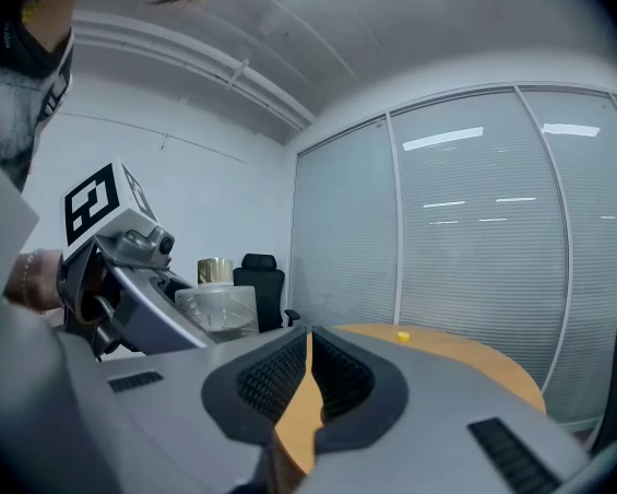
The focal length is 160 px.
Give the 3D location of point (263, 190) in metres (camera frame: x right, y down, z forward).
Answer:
(-0.506, -0.634, 1.773)

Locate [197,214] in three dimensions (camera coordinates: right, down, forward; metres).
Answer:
(-0.995, -0.283, 1.299)

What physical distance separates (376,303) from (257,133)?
216.9 centimetres

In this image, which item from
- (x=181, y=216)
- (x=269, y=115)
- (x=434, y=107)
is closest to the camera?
(x=434, y=107)

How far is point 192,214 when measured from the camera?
50.06 inches

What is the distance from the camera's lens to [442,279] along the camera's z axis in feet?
2.67

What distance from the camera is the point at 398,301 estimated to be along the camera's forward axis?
3.215 feet

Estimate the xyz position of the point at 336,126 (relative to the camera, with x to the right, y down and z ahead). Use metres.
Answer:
(0.289, -1.224, 1.438)

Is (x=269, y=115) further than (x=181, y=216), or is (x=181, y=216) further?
(x=269, y=115)

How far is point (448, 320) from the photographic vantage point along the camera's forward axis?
2.488ft

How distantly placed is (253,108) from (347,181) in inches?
63.66

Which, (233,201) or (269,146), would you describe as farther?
(269,146)

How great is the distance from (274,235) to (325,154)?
3.378 ft

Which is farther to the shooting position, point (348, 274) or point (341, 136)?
point (341, 136)

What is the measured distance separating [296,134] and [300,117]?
232 millimetres

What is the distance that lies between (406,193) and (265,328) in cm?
166.0

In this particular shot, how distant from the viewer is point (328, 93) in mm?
1548

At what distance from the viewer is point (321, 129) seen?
157.3cm

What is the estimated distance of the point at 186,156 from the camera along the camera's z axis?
1202mm

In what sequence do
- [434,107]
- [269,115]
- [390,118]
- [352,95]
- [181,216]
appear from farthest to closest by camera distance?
[269,115] → [352,95] → [181,216] → [390,118] → [434,107]

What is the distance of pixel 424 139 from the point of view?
90.2 centimetres

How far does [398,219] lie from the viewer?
102.4 centimetres

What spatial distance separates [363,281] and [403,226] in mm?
479
